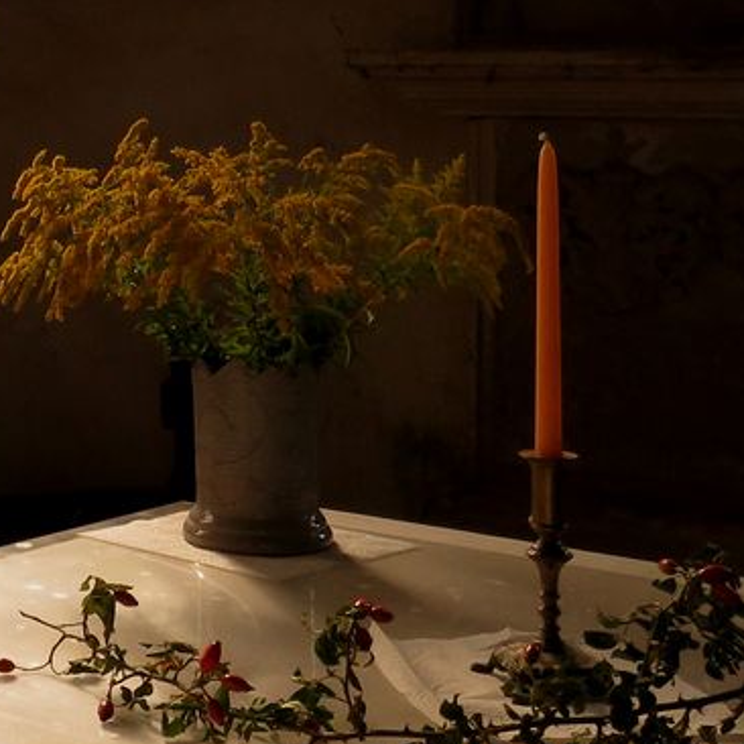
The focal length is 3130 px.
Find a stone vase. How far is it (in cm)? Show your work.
Location: (257, 462)
Edge pixels: (244, 366), (263, 553)
Size in pixels = √((263 - 244)² + (553 - 366)²) = 188 px
Actual size ≈ 14.2 cm
Depth = focal length × actual size / size in pixels = 3130 × 14.2 / 188 = 236.4 cm
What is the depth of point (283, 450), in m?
2.368
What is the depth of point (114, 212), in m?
2.229
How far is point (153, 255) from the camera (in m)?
2.208
